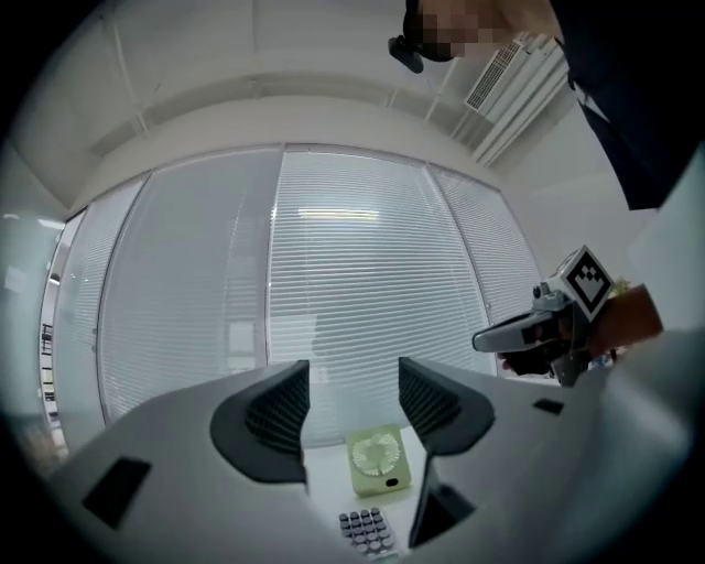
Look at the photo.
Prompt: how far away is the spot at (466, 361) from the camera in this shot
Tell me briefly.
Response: The depth of the spot at (466, 361) is 627 mm.

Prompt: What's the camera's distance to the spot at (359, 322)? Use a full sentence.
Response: The camera sees the spot at (359, 322) at a depth of 599 mm.

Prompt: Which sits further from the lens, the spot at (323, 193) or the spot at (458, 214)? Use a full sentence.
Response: From the camera's viewpoint, the farther of the spot at (458, 214) and the spot at (323, 193) is the spot at (458, 214).

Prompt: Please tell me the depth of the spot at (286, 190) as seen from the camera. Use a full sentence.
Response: Measured from the camera, the spot at (286, 190) is 708 mm away.

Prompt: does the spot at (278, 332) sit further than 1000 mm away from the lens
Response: Nope.

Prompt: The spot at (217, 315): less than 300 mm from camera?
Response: Nope.

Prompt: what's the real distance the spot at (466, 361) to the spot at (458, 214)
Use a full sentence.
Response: Going straight from the spot at (466, 361) to the spot at (458, 214) covers 836 mm.

